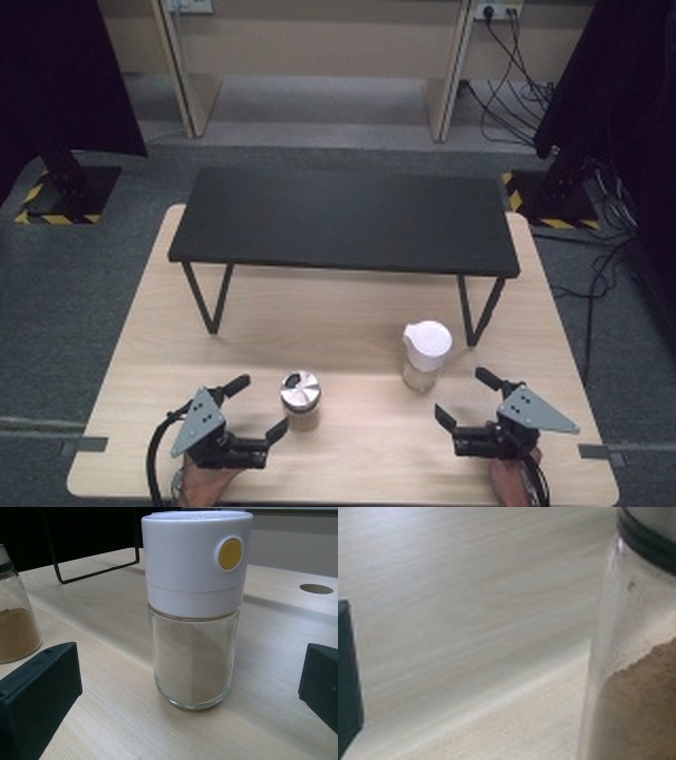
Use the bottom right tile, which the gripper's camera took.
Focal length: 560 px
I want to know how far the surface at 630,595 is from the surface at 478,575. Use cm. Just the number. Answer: 18.7
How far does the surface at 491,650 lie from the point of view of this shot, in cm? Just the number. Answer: 24.7
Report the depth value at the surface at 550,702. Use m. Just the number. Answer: 0.219
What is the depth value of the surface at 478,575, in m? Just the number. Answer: 0.306
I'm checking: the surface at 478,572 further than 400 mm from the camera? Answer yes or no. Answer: No
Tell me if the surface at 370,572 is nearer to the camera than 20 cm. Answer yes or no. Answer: No
